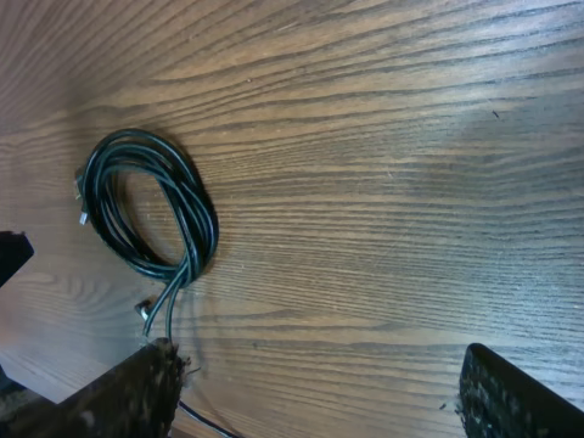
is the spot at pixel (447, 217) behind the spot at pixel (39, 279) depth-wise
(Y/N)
N
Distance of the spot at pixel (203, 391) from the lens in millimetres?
384
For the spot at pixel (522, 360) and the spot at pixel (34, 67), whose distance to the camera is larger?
spot at pixel (34, 67)
